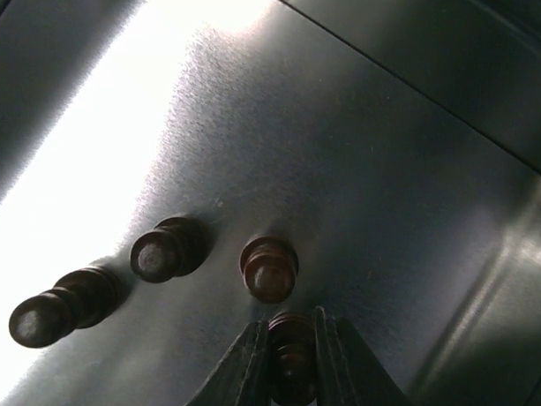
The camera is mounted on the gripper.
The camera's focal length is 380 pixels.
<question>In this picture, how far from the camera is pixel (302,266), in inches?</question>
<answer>4.1in.</answer>
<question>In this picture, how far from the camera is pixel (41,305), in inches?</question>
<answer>3.2in.</answer>
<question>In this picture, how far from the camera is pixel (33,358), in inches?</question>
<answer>4.1in.</answer>
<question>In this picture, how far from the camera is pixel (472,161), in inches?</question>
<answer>4.2in.</answer>
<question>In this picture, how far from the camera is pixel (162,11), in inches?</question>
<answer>4.1in.</answer>
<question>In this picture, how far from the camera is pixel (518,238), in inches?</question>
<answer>4.2in.</answer>
